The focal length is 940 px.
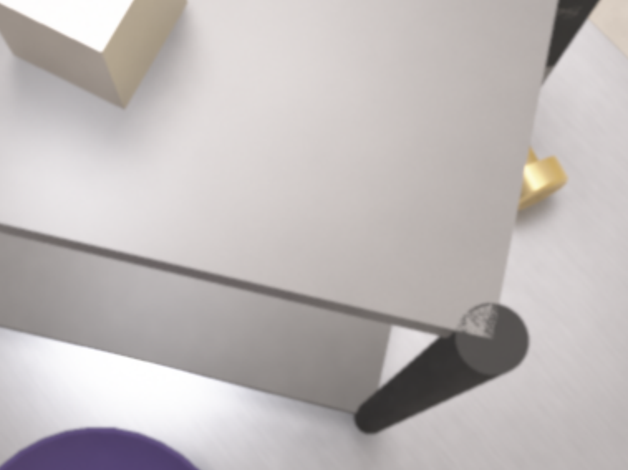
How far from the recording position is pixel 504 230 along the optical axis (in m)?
0.253

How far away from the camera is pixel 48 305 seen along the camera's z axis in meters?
0.540

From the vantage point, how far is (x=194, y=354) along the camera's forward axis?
53.7 cm

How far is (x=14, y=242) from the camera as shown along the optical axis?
54.9 cm

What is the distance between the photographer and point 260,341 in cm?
54.1
